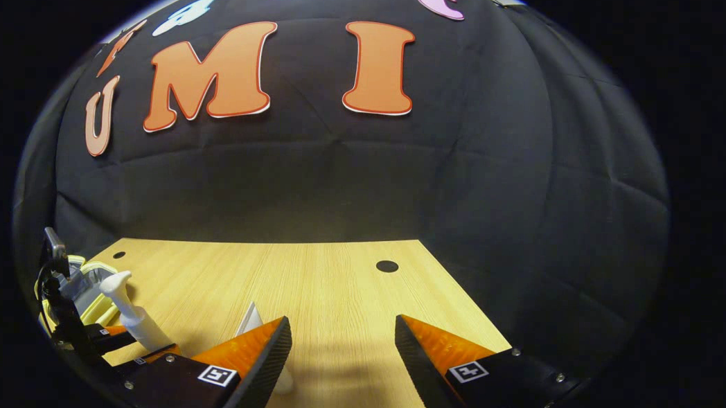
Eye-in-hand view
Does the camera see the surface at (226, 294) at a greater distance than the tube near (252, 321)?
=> Yes.
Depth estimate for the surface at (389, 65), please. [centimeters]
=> 42.8
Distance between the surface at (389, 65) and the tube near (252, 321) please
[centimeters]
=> 58.4
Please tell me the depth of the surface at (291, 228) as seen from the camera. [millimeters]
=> 556
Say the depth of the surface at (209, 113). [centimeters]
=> 37.7
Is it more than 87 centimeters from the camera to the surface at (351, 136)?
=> No.
